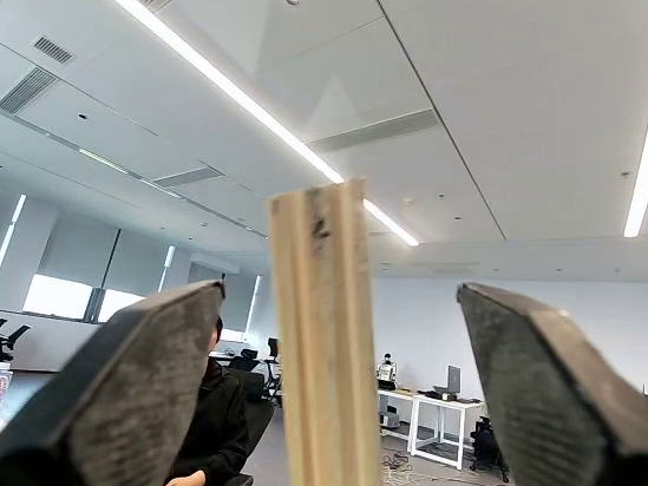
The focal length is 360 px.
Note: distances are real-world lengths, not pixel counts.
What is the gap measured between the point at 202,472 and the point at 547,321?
125.4 cm

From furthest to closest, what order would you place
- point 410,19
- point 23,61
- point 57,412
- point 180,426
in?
point 23,61 > point 410,19 > point 180,426 > point 57,412

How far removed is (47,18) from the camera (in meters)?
1.985

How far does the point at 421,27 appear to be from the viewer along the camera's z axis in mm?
1589

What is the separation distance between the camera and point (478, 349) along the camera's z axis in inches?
3.14

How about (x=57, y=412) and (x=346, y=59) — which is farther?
(x=346, y=59)

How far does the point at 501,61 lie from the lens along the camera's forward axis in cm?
168.5

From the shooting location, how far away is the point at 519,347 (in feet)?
0.211

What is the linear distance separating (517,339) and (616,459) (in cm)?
2.3

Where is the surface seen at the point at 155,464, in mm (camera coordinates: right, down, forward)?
(-30, 39, 62)

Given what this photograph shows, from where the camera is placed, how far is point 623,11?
1.373 m

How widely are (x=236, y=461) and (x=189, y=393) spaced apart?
1295 millimetres

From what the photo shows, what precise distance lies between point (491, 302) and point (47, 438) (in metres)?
0.079

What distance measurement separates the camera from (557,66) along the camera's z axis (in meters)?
1.657

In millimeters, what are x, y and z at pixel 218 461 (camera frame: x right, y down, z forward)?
(-326, 681, 1093)

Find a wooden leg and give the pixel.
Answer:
[322,360]

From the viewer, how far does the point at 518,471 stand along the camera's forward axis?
0.062 meters

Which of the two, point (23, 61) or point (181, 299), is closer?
point (181, 299)
